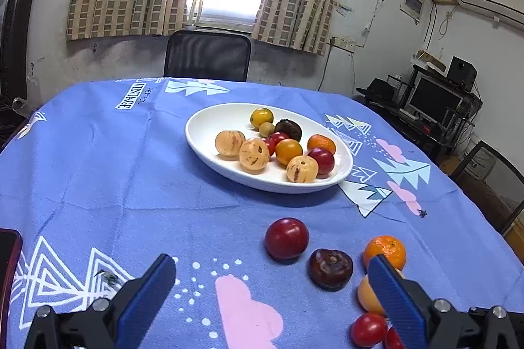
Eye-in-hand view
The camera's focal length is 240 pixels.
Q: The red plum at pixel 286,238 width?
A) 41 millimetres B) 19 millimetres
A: A)
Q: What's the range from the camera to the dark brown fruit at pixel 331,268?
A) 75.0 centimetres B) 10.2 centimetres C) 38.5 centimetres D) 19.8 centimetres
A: D)
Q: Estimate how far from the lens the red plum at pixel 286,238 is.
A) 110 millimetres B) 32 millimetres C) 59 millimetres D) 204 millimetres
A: D)
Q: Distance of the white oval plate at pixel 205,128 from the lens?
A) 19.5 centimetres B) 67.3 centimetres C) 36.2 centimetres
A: C)
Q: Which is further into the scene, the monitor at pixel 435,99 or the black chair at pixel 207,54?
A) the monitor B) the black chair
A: A)
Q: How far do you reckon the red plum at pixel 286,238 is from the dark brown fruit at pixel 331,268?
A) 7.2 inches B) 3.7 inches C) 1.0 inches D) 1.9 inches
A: D)
